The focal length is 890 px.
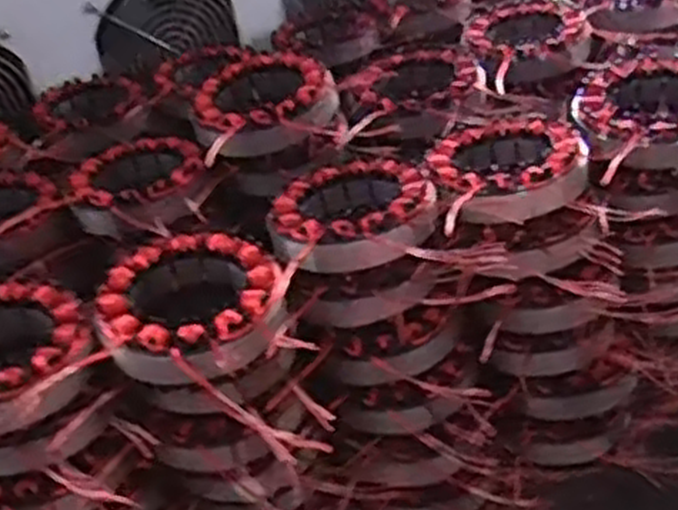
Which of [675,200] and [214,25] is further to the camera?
[214,25]

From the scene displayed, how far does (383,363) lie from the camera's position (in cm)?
45.8

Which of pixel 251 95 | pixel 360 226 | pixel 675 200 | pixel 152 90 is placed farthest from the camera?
pixel 152 90

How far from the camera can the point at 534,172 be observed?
45.7 cm

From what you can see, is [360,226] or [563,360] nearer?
[360,226]

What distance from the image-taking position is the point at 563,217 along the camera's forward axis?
0.471 metres

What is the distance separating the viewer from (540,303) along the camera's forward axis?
1.553 ft

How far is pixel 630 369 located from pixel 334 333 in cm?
16.9

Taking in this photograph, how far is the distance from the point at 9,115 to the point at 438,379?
0.392m

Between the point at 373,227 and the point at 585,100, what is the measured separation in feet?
0.552

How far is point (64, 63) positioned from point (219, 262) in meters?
0.303

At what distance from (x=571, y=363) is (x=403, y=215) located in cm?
13.6

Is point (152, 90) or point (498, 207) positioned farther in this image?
point (152, 90)

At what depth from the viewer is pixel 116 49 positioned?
2.245 ft

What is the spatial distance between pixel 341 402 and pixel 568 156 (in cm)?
17.6

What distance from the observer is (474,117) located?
1.776ft

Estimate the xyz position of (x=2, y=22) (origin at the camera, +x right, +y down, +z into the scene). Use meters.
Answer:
(-0.242, -0.167, 0.635)

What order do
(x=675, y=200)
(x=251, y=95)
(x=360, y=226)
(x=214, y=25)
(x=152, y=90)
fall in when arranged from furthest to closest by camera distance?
(x=214, y=25), (x=152, y=90), (x=251, y=95), (x=675, y=200), (x=360, y=226)

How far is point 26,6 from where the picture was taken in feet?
2.098

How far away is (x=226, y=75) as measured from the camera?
564mm

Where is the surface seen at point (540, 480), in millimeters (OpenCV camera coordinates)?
(119, 133, 529)

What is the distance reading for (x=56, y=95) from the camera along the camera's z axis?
2.164ft

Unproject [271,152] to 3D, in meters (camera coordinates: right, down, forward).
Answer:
(-0.040, -0.061, 0.527)
